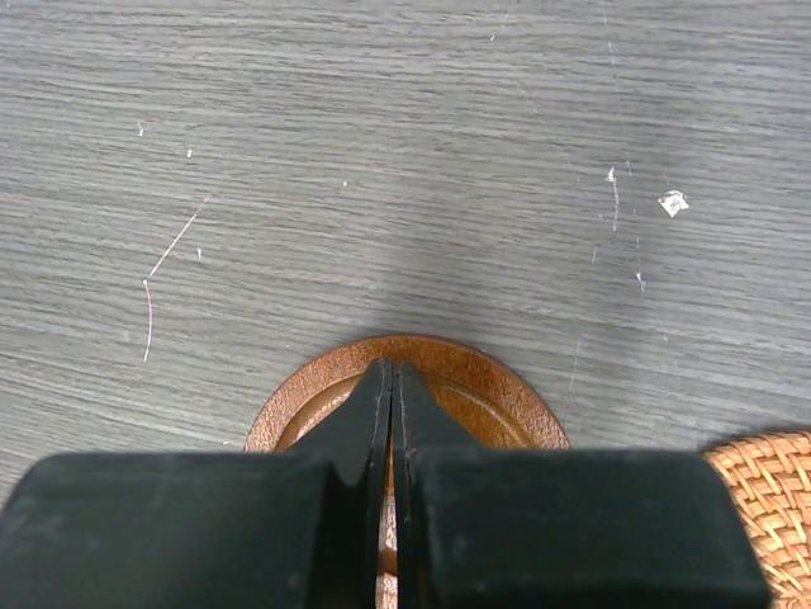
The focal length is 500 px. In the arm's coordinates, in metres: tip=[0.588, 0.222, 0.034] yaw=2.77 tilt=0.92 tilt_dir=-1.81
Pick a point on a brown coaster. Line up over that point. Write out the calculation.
Brown coaster: at (477, 390)
Going straight down, the gripper lands at: (398, 366)
Offset right in the image ≈ 0.026 m
Offset up in the image ≈ -0.005 m
Image right, in the arm's axes = (cos(yaw), sin(yaw)) = (cos(2.77), sin(2.77)) = (-0.932, 0.363)
Image up, in the arm's axes = (-sin(yaw), cos(yaw)) = (-0.363, -0.932)
Move = offset right · image right + offset up · image up = 0.026 · (-0.932, 0.363) + (-0.005) · (-0.363, -0.932) = (-0.022, 0.014) m
Target = tip + move = (0.588, 0.222) + (-0.022, 0.014) = (0.566, 0.236) m
Distance to move = √((-0.022)² + 0.014²) = 0.026 m
Lined up before moving (within 0.02 m)? 0.026 ≥ 0.02, so no
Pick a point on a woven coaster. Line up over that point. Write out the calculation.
Woven coaster: at (764, 470)
Going straight down, the gripper lands at: (398, 366)
Offset right in the image ≈ 0.106 m
Offset up in the image ≈ -0.026 m
Image right, in the arm's axes = (cos(yaw), sin(yaw)) = (cos(2.77), sin(2.77)) = (-0.932, 0.363)
Image up, in the arm's axes = (-sin(yaw), cos(yaw)) = (-0.363, -0.932)
Move = offset right · image right + offset up · image up = 0.106 · (-0.932, 0.363) + (-0.026) · (-0.363, -0.932) = (-0.089, 0.063) m
Target = tip + move = (0.588, 0.222) + (-0.089, 0.063) = (0.499, 0.285) m
Distance to move = √((-0.089)² + 0.063²) = 0.109 m
Lined up before moving (within 0.02 m)? 0.109 ≥ 0.02, so no
